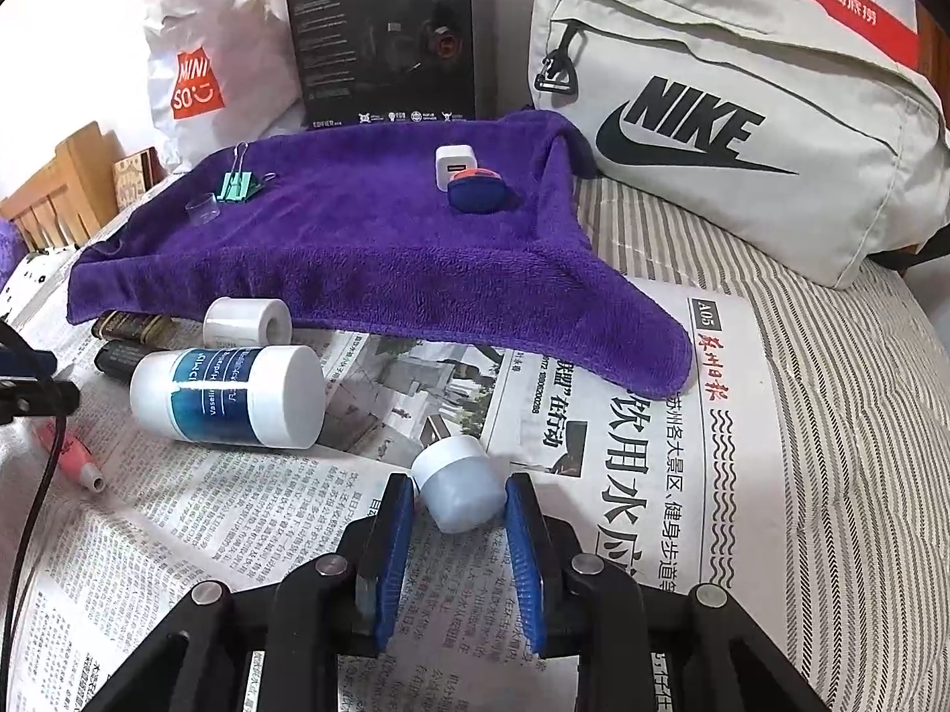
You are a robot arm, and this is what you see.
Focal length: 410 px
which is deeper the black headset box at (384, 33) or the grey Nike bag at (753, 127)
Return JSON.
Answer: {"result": "black headset box"}
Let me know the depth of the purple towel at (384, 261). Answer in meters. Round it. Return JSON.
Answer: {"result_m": 0.15}
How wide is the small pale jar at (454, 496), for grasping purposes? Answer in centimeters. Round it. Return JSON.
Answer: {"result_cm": 2}
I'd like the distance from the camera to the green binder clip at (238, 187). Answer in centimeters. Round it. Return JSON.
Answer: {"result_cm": 28}
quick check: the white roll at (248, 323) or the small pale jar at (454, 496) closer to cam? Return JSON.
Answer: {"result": "small pale jar"}
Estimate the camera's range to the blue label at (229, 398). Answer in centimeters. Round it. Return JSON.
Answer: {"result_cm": 12}
